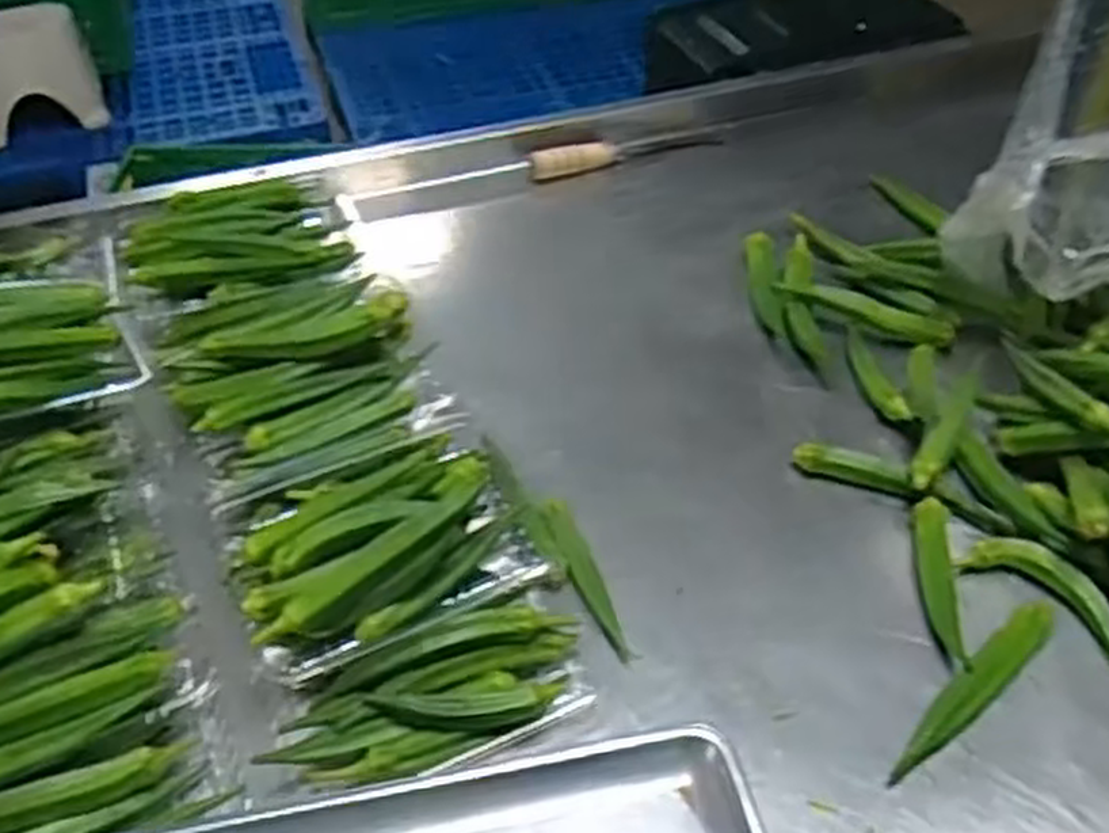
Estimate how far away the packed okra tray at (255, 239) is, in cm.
84.9
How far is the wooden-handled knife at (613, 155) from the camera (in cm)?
103.7
